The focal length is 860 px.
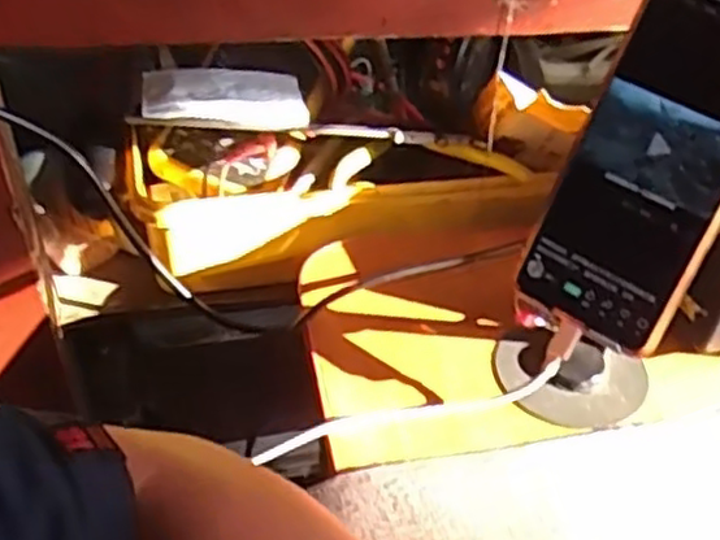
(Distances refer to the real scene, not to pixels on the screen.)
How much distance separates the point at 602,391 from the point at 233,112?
285mm

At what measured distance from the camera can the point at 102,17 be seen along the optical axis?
1.389 feet

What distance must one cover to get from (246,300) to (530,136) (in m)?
0.225

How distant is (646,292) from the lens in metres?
0.381

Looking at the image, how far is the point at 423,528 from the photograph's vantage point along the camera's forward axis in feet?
1.205

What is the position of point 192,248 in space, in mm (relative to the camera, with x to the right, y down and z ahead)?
(-102, -13, 552)

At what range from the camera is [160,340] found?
0.825 meters

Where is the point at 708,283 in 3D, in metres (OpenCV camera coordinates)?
(0.189, 0.007, 0.446)

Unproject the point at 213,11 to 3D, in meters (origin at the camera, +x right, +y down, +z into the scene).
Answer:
(-0.069, -0.125, 0.432)

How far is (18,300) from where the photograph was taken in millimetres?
525

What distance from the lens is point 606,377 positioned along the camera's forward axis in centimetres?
44.8

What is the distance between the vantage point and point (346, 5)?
443mm

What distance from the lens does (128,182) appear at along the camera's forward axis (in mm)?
559

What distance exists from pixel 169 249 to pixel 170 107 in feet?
0.286

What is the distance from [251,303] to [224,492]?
0.314 meters

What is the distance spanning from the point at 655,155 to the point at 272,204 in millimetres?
247

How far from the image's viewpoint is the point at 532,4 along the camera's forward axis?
1.533ft

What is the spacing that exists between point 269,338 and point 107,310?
27.0 cm
